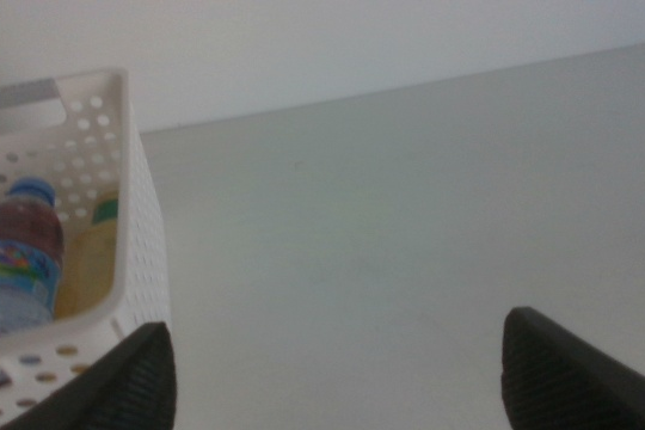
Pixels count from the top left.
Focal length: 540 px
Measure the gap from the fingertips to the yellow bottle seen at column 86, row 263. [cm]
33.2
